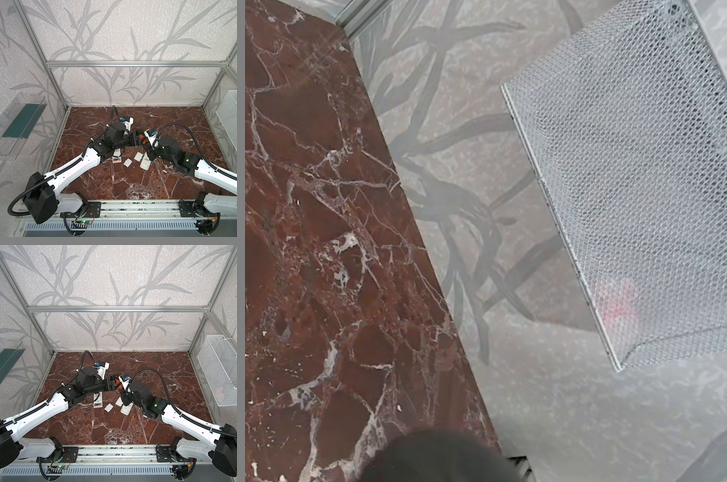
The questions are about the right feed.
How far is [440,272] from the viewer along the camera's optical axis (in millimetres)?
749

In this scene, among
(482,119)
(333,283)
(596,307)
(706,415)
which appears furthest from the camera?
(482,119)

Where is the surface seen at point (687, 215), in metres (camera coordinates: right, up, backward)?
(0.206, 0.022, -0.599)

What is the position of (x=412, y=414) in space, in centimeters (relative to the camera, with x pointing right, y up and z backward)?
(-8.5, -19.3, -51.4)

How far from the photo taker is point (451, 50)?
2.353 ft

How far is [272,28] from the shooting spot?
537mm

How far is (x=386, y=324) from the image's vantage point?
0.53 m

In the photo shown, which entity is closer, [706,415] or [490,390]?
[706,415]

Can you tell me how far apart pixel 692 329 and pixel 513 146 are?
0.31m

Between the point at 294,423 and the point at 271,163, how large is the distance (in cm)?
26.2

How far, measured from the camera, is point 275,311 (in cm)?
38.0

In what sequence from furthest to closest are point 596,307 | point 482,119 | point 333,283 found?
point 482,119
point 596,307
point 333,283

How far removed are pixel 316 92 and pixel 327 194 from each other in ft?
0.49

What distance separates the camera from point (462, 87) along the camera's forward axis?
0.72 m

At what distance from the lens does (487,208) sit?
71.8 centimetres

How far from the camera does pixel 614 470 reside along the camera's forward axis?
0.69 meters

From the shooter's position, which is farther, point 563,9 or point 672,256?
point 563,9

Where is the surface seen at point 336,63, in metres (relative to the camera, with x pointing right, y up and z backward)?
(-0.222, 0.252, -0.652)

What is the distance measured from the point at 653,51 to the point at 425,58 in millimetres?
319

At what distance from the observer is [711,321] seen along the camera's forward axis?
60.0 centimetres

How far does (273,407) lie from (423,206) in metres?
0.46

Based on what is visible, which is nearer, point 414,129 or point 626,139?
point 626,139

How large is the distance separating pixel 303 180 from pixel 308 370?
0.21 metres
